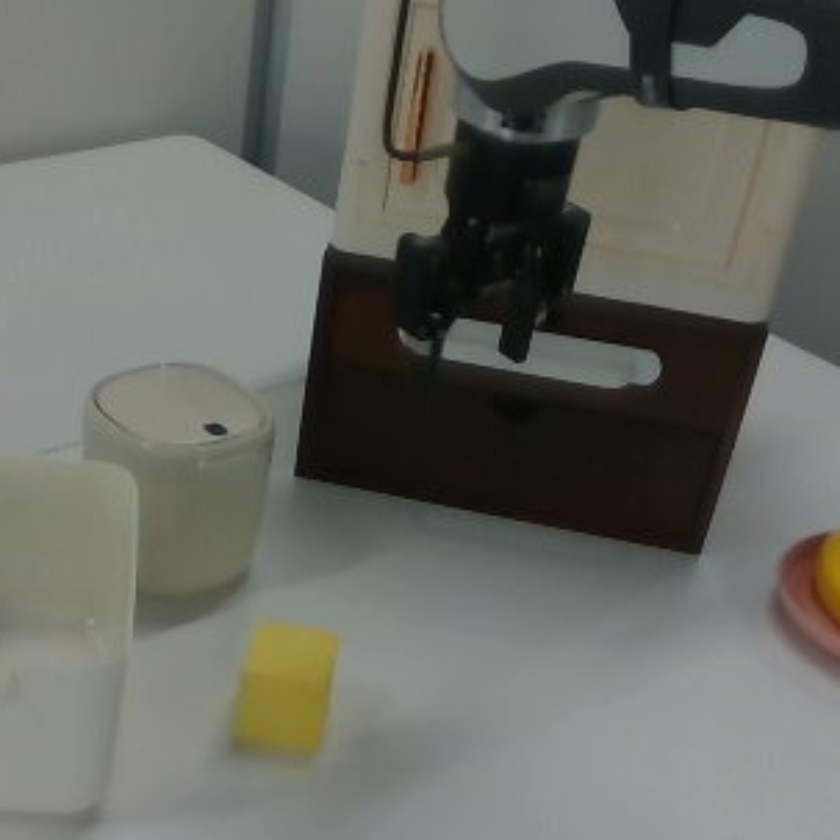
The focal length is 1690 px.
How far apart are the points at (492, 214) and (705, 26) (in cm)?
27.3
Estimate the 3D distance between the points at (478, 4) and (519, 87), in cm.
4.4
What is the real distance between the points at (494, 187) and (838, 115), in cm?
30.2
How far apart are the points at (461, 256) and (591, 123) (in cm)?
10.7
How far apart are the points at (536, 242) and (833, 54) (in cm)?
35.1
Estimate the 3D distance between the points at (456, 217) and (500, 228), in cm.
3.1
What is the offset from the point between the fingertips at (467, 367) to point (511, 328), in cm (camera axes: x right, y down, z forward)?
3.1, -2.7, 1.1
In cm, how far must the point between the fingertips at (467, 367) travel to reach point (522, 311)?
5.1
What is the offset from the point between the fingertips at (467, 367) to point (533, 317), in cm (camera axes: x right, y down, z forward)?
4.2, -3.1, -0.8
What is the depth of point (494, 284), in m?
1.049
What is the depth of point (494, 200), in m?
0.990
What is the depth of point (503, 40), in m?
0.808
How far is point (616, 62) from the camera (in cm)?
77.0
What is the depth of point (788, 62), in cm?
70.5
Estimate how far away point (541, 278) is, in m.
1.062
